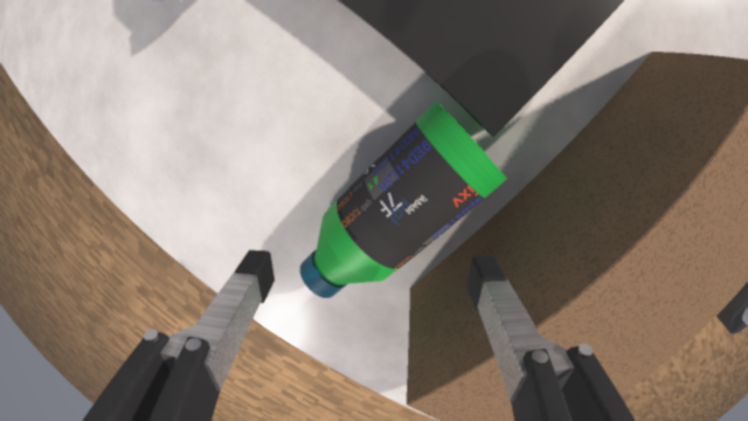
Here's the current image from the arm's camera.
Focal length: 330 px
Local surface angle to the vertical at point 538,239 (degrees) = 0
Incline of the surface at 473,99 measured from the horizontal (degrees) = 0
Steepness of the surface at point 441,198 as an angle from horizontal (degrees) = 7
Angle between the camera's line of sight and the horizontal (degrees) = 65
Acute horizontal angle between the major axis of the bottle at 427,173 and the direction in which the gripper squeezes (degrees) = 48
